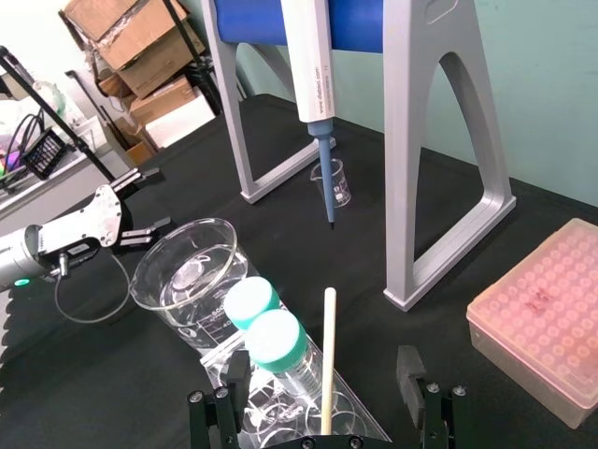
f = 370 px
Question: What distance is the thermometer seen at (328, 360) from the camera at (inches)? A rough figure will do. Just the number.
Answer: 7

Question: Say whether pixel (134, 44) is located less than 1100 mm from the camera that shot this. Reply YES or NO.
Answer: NO.

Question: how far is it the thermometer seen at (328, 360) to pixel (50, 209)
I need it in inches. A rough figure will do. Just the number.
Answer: 52

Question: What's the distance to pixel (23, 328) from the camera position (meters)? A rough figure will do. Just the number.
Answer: 0.51

